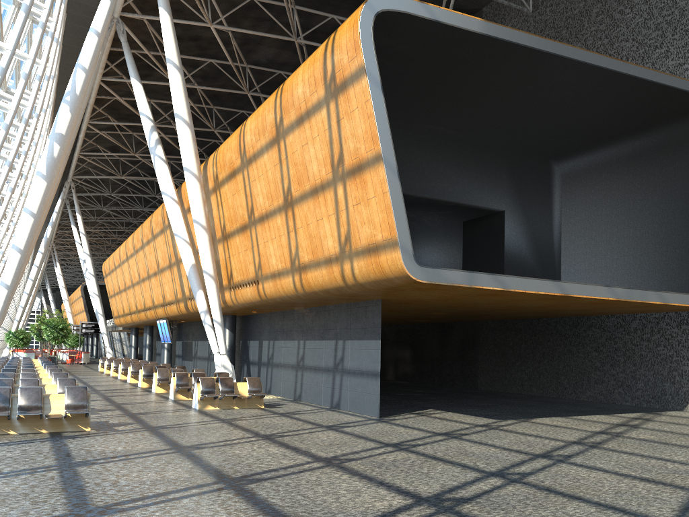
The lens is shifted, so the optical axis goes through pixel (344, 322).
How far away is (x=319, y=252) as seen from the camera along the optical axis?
13.9 m

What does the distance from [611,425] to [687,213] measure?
7360 millimetres

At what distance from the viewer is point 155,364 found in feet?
99.3

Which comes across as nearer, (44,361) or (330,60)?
(330,60)

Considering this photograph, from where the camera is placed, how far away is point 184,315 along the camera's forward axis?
89.6 feet

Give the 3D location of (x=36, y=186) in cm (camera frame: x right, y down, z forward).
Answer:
(-905, -402, 1745)

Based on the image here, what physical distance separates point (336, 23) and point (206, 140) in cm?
1872

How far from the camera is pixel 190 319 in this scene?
2955 cm

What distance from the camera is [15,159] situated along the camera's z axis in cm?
1874

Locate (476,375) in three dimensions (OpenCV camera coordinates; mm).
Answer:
(6146, 2464, 27575)

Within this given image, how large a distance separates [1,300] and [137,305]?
61.5 feet

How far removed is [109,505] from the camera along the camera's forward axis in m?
6.40

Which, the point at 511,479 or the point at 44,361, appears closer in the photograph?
the point at 511,479

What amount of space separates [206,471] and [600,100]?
47.0 feet

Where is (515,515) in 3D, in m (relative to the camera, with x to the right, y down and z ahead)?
(1.83, 2.06, 6.35)

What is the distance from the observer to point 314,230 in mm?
13932

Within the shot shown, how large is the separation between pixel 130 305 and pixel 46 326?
14.1 metres

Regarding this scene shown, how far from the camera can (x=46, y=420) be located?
1155 cm

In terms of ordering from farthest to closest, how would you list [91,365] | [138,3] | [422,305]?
[91,365] → [138,3] → [422,305]

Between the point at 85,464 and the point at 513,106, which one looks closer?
the point at 85,464

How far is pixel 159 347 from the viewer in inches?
1563

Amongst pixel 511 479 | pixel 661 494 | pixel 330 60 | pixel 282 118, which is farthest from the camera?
pixel 282 118

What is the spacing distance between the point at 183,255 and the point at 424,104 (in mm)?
10857
